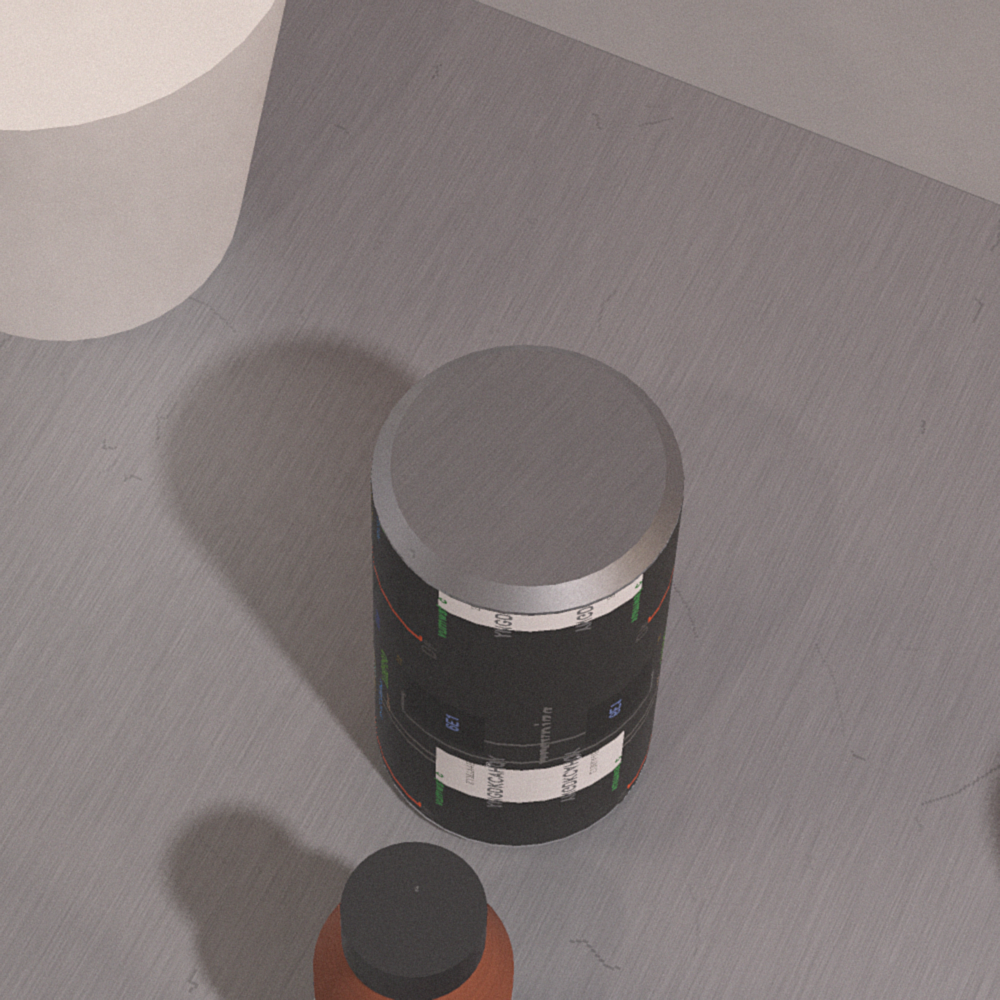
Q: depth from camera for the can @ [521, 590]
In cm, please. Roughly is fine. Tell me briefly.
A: 71 cm, roughly.
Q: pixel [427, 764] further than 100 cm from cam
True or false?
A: false
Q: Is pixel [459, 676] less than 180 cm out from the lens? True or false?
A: true
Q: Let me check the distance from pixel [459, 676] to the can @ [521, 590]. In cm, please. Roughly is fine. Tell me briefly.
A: Around 4 cm.
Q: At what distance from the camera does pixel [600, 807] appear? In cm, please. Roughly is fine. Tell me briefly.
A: 80 cm or so.
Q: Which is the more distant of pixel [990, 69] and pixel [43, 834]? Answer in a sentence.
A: My answer is pixel [990, 69].
